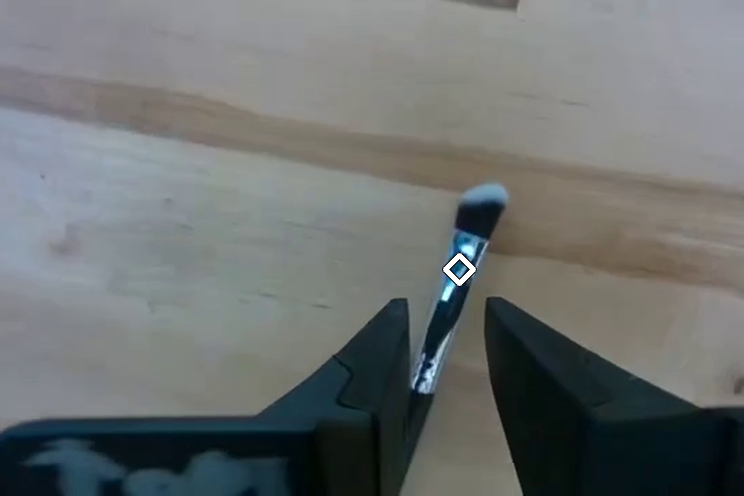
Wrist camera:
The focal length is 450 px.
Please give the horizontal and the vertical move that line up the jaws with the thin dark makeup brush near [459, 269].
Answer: Right by 0.1 cm and up by 1.0 cm
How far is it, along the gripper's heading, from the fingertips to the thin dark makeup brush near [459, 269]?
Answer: ~0.9 cm
